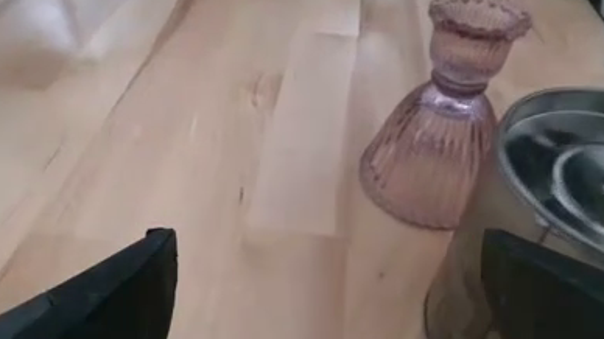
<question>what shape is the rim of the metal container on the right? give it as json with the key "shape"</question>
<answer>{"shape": "round"}</answer>
<question>Work out how far the spot at pixel 497,283 is from the holder seen at 441,117.</question>
<answer>approx. 13.1 cm</answer>
<question>Please tell me the depth of the spot at pixel 257,3 as seen from the camera.</question>
<answer>approx. 40.1 cm</answer>
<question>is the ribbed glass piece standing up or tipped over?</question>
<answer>standing upright</answer>
<question>For this image, is the camera closer to the spot at pixel 497,283 or not, when compared with the spot at pixel 360,187? Return a boolean.</question>
<answer>true</answer>
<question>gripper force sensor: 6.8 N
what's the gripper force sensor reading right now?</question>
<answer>the gripper force sensor reads 6.8 N.</answer>
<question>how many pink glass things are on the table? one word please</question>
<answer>one</answer>
